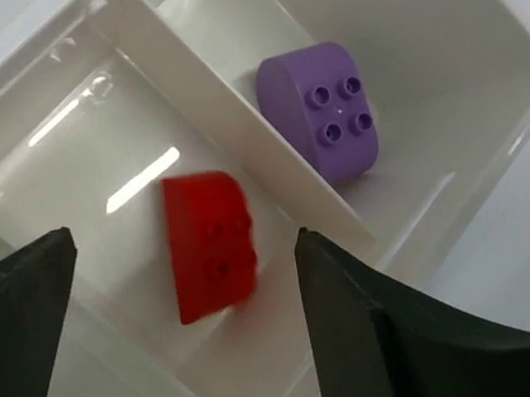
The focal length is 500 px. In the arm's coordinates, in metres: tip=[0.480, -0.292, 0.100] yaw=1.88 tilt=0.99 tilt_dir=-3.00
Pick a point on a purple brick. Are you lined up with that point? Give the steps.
Purple brick: pixel (334, 112)
Spot straight below the gripper: (146, 238)
Error right in the image ≈ 0.074 m
Error up in the image ≈ 0.053 m
Image right, in the arm's axes = (cos(yaw), sin(yaw)) = (cos(1.88), sin(1.88)) = (-0.304, 0.953)
Image up, in the arm's axes = (-sin(yaw), cos(yaw)) = (-0.953, -0.304)
Move = error right × image right + error up × image up = 0.074 × (-0.304, 0.953) + 0.053 × (-0.953, -0.304) = (-0.073, 0.054) m
Goal = tip + move = (0.480, -0.292) + (-0.073, 0.054) = (0.407, -0.238) m
Distance to move = √((-0.073)² + 0.054²) = 0.091 m
Lined up (within 0.02 m)? 0.091 ≥ 0.02, so no
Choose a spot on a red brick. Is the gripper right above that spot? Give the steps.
Red brick: pixel (211, 243)
Spot straight below the gripper: (146, 238)
Error right in the image ≈ 0.025 m
Error up in the image ≈ -0.002 m
Image right, in the arm's axes = (cos(yaw), sin(yaw)) = (cos(1.88), sin(1.88)) = (-0.304, 0.953)
Image up, in the arm's axes = (-sin(yaw), cos(yaw)) = (-0.953, -0.304)
Move = error right × image right + error up × image up = 0.025 × (-0.304, 0.953) + (-0.002) × (-0.953, -0.304) = (-0.006, 0.024) m
Goal = tip + move = (0.480, -0.292) + (-0.006, 0.024) = (0.474, -0.268) m
Distance to move = √((-0.006)² + 0.024²) = 0.025 m
Lined up (within 0.02 m)? 0.025 ≥ 0.02, so no
